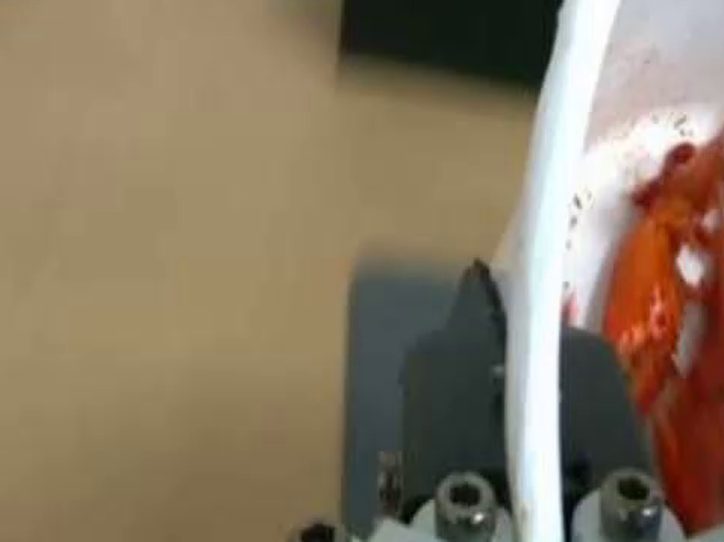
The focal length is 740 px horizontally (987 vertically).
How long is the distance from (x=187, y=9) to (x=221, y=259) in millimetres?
179

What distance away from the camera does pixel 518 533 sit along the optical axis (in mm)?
101

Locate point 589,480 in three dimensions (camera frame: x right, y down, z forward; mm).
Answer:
(34, 24, 107)

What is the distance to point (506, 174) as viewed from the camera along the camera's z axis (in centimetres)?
43.9

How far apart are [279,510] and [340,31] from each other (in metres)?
0.269

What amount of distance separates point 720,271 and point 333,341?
19.4 cm

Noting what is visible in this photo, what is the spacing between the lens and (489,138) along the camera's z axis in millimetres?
457

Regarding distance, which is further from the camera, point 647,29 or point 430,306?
point 430,306

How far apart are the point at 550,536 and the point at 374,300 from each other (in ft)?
0.871

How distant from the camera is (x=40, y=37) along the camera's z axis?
1.520ft

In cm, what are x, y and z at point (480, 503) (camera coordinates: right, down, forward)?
(1.7, 2.4, 10.0)

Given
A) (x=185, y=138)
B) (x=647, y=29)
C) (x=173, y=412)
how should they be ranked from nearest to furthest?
(x=647, y=29)
(x=173, y=412)
(x=185, y=138)

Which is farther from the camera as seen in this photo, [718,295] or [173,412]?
[173,412]

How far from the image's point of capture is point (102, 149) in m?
0.414

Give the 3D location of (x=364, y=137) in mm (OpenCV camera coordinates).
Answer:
(3, -60, 445)

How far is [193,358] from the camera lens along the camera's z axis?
1.119ft

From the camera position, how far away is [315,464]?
1.036ft

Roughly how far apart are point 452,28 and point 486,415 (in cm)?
39.6

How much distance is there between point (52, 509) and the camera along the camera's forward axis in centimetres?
29.8

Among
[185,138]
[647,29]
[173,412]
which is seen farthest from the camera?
[185,138]

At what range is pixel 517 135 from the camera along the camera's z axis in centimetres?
46.3

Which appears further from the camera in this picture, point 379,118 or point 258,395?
point 379,118

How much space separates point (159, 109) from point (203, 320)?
12.9 cm
